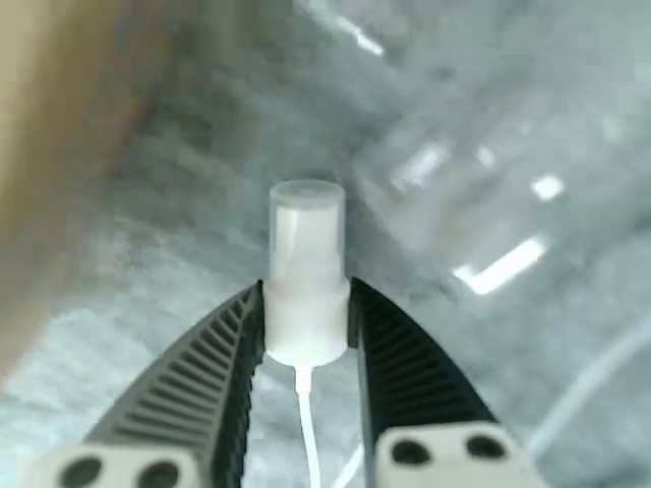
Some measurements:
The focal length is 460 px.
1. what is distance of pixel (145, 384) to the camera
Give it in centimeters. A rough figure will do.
Roughly 9 centimeters.
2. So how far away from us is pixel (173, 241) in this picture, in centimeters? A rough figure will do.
It's 12 centimeters away.
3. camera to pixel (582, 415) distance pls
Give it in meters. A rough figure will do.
I'd estimate 0.15 meters.
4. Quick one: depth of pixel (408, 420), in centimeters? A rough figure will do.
Looks like 8 centimeters.
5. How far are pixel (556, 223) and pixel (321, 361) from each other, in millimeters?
About 70 millimeters, straight-line.
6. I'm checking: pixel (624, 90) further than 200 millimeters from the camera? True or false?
false
